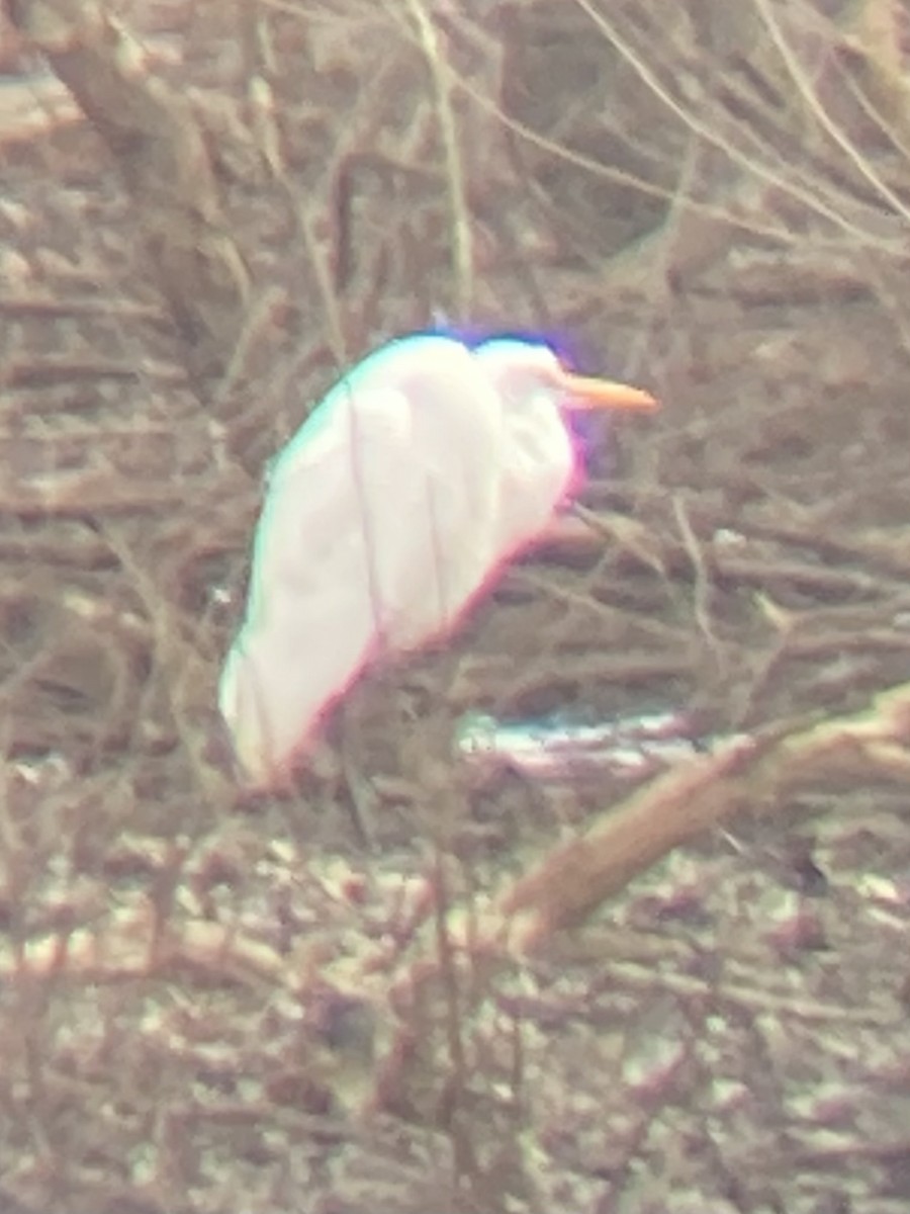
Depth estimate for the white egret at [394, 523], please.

It's about 321.0 centimetres away.

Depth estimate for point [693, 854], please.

It's about 354.8 centimetres away.

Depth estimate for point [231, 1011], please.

It's about 354.4 centimetres away.

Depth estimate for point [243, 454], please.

It's about 348.7 centimetres away.

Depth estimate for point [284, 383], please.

It's about 346.4 centimetres away.

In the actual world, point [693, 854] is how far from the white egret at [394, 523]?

About 63.7 centimetres, straight-line.

